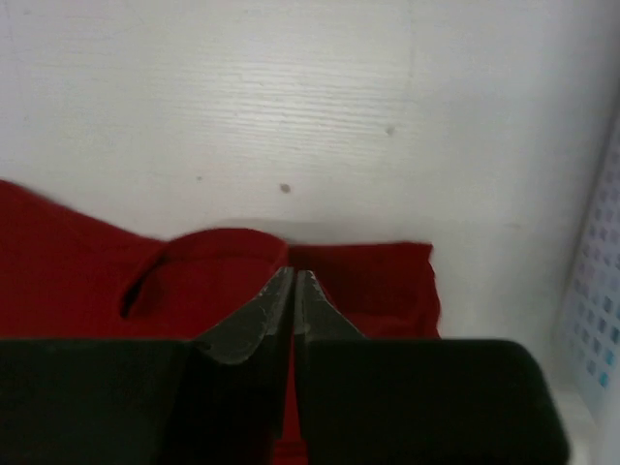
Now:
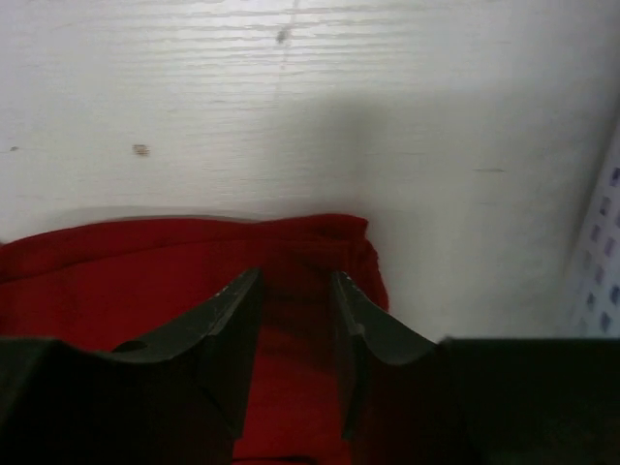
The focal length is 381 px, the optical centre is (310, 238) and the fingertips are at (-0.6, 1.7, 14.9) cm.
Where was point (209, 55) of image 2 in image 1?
[343, 136]
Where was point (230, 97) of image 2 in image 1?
[352, 162]
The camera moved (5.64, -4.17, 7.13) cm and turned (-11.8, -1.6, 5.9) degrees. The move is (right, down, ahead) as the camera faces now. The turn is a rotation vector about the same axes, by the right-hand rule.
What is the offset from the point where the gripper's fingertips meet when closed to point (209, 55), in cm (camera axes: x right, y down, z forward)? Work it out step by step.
In image 1: (343, 136)
Lens distortion: small
With the camera's turn undone = (343, 136) rotated by (11.8, 1.6, -5.9) degrees = (341, 42)
Parallax in x = 341 − 209 = 132 px
Pixels from centre = 341 − 310 = 31 px
Depth = (focal length × move right − pixels from centre × move ahead) / parallax = (381 × 5.64 − 31 × 7.13) / 132 = (2148.84 − 221.03) / 132 = 1927.81 / 132 = 14.6 cm
Right of the camera = (x − centre x) × depth / focal length = (209 − 310) × 14.6 / 381 = -3.9 cm
Down from the camera = (y − centre y) × depth / focal length = (55 − 238) × 14.6 / 381 = -7.0 cm
Offset = (right, down, depth) − fingertips = (-3.9, -7.0, 14.6) − (-0.6, 1.7, 14.9) = (-3.3, -8.7, -0.3) cm
Would closing now pinch that exact spot? no
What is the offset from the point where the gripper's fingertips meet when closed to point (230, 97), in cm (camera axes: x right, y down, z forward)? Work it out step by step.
In image 1: (352, 162)
Lens distortion: small
With the camera's turn undone = (352, 162) rotated by (11.8, 1.6, -5.9) degrees = (353, 70)
Parallax in x = 353 − 230 = 123 px
Pixels from centre = 353 − 310 = 43 px
Depth = (focal length × move right − pixels from centre × move ahead) / parallax = (381 × 5.64 − 43 × 7.13) / 123 = (2148.84 − 306.59) / 123 = 1842.25 / 123 = 15.0 cm
Right of the camera = (x − centre x) × depth / focal length = (230 − 310) × 15.0 / 381 = -3.1 cm
Down from the camera = (y − centre y) × depth / focal length = (97 − 238) × 15.0 / 381 = -5.6 cm
Offset = (right, down, depth) − fingertips = (-3.1, -5.6, 15.0) − (-0.6, 1.7, 14.9) = (-2.5, -7.3, 0.1) cm
Would closing now pinch that exact spot? no
